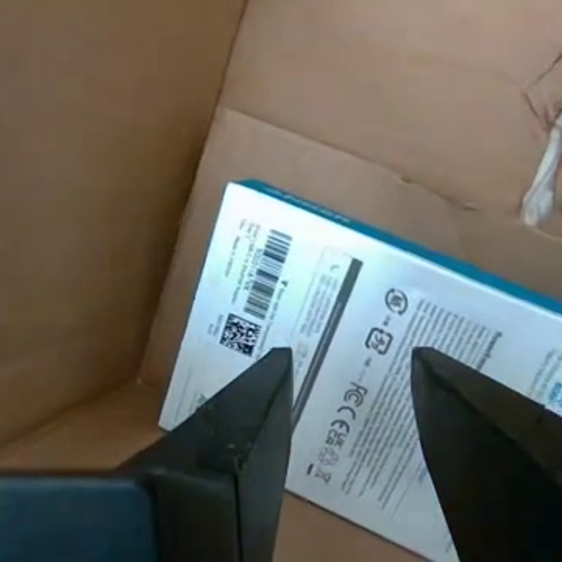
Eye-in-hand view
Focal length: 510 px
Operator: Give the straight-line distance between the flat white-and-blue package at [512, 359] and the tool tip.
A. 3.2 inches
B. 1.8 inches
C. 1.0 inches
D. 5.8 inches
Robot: B
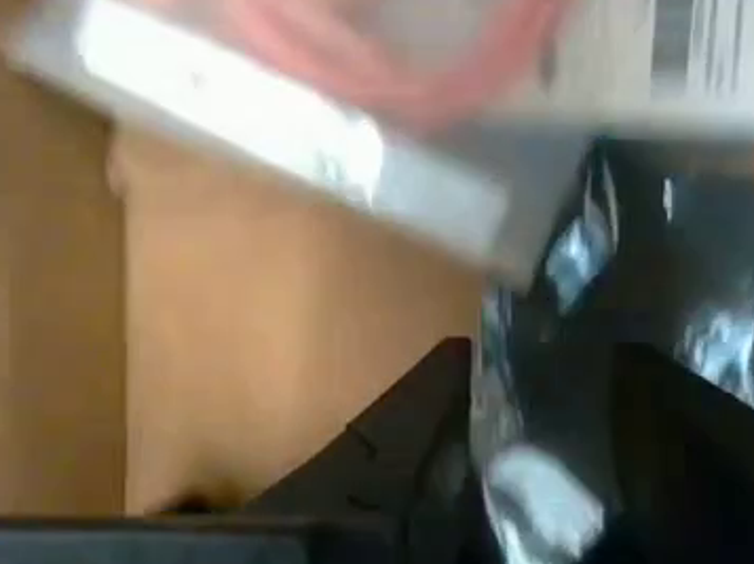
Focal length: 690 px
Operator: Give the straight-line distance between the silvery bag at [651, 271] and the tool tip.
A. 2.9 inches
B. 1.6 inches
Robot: B
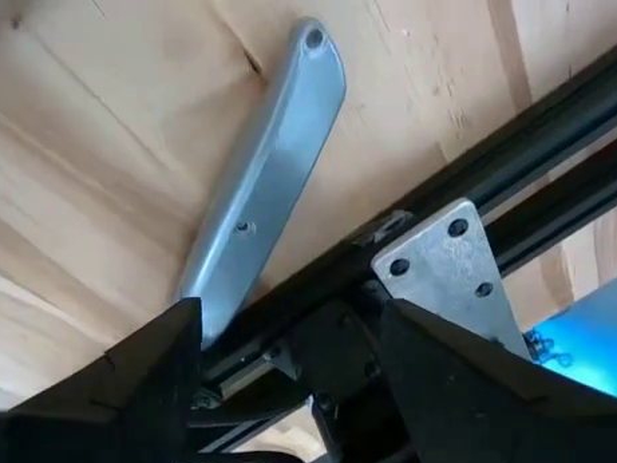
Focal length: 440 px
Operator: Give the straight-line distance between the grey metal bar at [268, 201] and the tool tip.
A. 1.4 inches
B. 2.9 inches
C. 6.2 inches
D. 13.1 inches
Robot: B
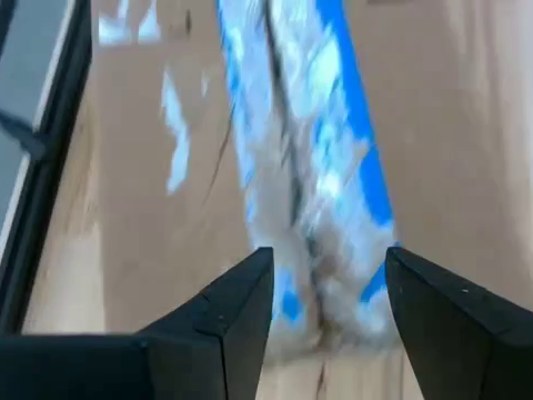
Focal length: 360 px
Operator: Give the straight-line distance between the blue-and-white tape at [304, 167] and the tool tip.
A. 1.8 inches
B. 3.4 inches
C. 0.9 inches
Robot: B
